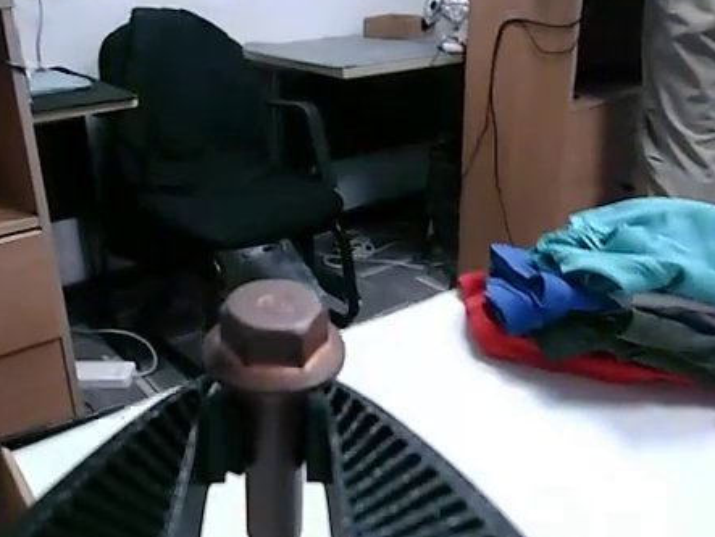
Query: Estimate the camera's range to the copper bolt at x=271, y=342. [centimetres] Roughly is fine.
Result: 12 centimetres
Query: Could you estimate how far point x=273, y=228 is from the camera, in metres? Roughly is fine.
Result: 1.75 metres
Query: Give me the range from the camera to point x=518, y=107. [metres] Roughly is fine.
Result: 1.91 metres
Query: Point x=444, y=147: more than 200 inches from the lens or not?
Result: No
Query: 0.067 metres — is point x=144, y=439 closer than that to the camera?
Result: No
